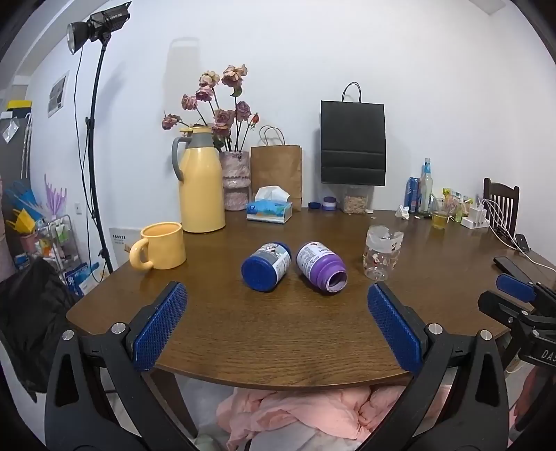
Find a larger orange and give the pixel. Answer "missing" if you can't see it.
missing
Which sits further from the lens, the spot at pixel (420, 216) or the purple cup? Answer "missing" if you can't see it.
The spot at pixel (420, 216).
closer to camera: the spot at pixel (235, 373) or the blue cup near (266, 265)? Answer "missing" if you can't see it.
The spot at pixel (235, 373).
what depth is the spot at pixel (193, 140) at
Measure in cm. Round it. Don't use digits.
Fifty-five centimetres.
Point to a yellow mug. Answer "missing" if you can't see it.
(162, 246)
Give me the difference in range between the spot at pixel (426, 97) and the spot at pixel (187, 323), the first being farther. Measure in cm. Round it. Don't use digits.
Forty-five centimetres.
